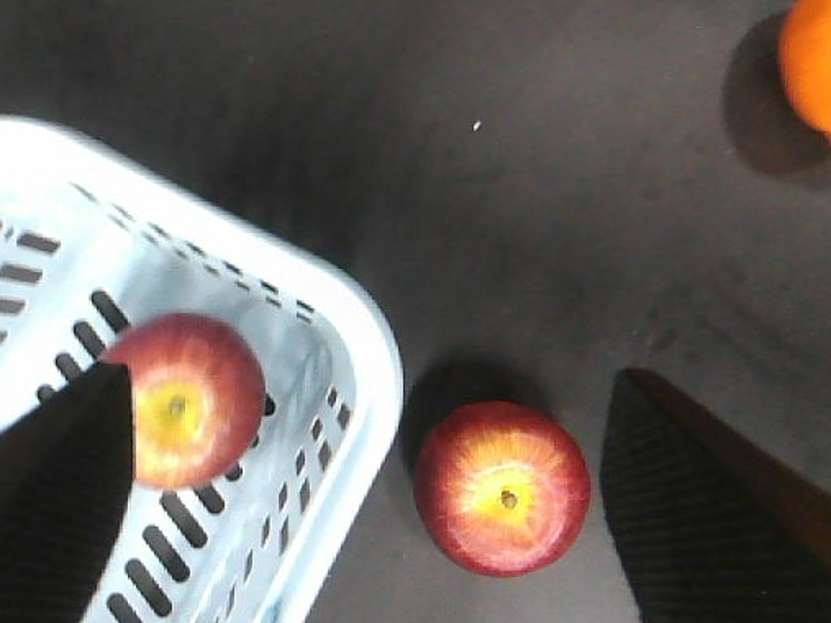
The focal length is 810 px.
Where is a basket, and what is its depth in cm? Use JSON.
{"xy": [13, 241], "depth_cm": 34.4}
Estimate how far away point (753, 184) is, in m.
0.453
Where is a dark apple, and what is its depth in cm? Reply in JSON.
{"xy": [502, 486], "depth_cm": 35.5}
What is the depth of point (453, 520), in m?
0.354
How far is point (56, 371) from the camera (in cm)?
41.1
